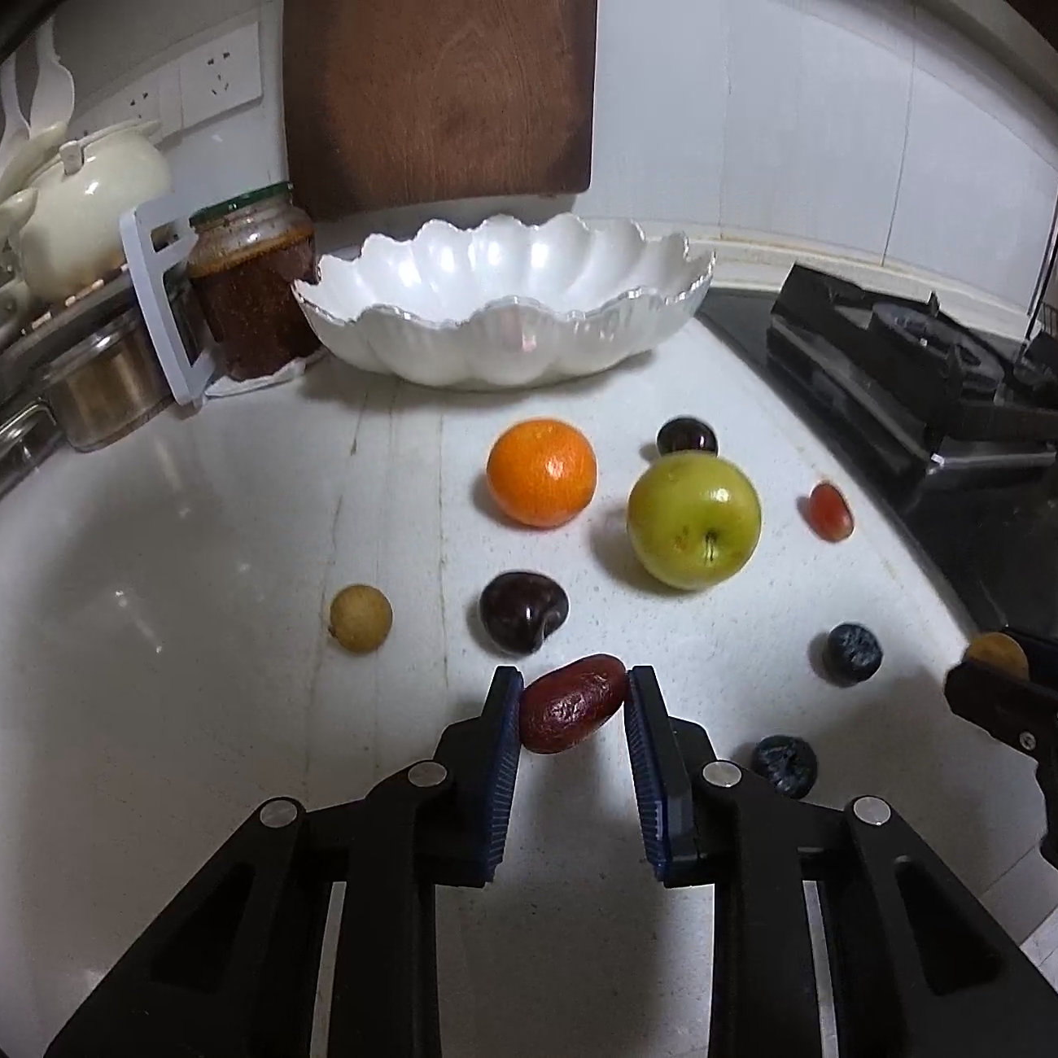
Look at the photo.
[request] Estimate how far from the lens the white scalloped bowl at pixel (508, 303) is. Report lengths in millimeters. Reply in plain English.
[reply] Seen from the camera, the white scalloped bowl at pixel (508, 303) lies at a depth of 198 millimeters.
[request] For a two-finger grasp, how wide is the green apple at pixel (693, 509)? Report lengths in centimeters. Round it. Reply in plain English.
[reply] The real-world width of the green apple at pixel (693, 509) is close to 5 centimeters.
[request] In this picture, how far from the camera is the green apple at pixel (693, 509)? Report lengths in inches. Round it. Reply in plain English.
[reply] Relative to the camera, the green apple at pixel (693, 509) sits at a depth of 6 inches.
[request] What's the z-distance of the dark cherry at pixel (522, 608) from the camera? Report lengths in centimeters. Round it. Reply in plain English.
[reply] From the viewpoint of this photo, the dark cherry at pixel (522, 608) is 15 centimeters away.
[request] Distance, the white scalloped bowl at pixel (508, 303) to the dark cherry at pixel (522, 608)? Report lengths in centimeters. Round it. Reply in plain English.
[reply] Measured in 3D, the distance from the white scalloped bowl at pixel (508, 303) to the dark cherry at pixel (522, 608) is 13 centimeters.
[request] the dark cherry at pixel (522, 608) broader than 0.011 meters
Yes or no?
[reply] Yes.
